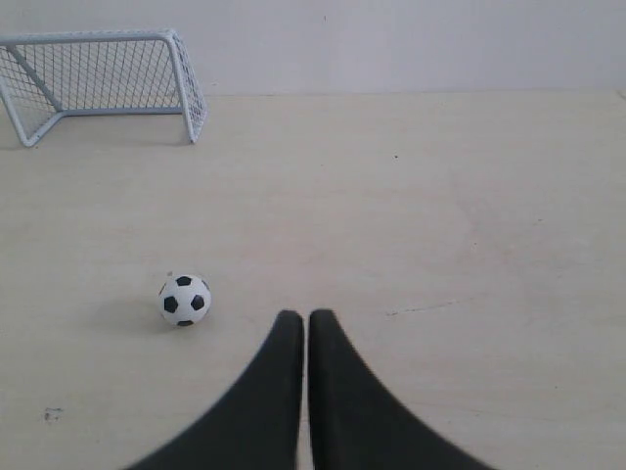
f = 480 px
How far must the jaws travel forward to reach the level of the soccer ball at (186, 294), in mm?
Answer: About 187 mm.
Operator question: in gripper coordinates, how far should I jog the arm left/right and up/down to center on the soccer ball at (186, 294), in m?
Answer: Left by 0.082 m, then down by 0.092 m.
